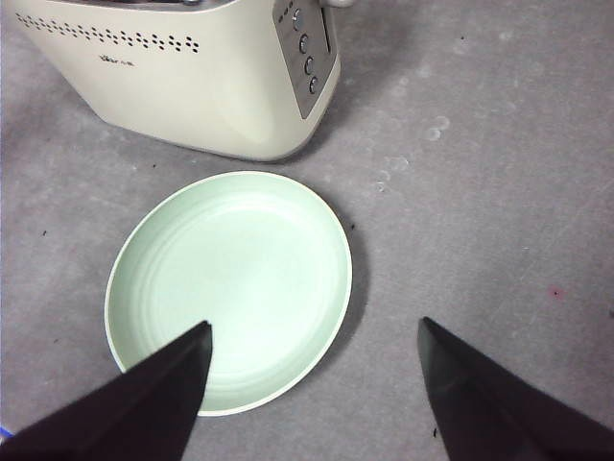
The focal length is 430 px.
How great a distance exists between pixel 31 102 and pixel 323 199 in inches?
15.53

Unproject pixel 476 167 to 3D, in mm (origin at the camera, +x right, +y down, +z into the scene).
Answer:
(140, -53, 375)

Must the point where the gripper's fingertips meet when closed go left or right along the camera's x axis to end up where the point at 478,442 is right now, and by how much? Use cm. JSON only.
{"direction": "right", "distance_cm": 3.2}

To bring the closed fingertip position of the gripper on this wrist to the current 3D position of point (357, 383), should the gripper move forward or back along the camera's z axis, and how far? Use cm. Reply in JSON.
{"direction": "forward", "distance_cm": 18.8}

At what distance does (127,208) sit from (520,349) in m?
0.36

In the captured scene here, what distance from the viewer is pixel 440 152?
15.30 inches

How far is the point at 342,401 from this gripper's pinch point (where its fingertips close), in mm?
207

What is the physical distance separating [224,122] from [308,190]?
0.291ft

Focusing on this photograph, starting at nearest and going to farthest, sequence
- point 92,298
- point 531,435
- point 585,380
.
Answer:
point 531,435 → point 585,380 → point 92,298

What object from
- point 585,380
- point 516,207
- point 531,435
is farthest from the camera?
point 516,207

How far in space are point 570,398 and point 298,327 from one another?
7.43 inches

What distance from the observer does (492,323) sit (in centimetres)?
31.4

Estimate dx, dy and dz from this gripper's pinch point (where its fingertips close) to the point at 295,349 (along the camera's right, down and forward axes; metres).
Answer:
(-0.016, 0.060, 0.200)

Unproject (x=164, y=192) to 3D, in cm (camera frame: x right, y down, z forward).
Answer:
(-14.6, -3.6, 42.2)

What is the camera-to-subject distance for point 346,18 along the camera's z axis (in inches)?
19.38

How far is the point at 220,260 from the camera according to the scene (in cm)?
37.1

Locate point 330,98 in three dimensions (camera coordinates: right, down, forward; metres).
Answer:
(0.015, -0.125, 0.412)

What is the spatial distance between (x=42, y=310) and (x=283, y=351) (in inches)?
8.86

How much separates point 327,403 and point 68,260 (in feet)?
0.90

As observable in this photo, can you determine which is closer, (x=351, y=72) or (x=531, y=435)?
(x=531, y=435)

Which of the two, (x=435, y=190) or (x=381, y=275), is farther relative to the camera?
(x=435, y=190)

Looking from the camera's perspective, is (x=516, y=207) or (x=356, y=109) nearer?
(x=516, y=207)

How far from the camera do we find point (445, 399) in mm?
101

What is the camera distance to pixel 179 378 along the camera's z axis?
98 mm

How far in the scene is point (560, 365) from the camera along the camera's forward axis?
0.29 m

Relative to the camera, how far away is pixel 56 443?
0.222 ft

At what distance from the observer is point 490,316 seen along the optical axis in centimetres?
31.6
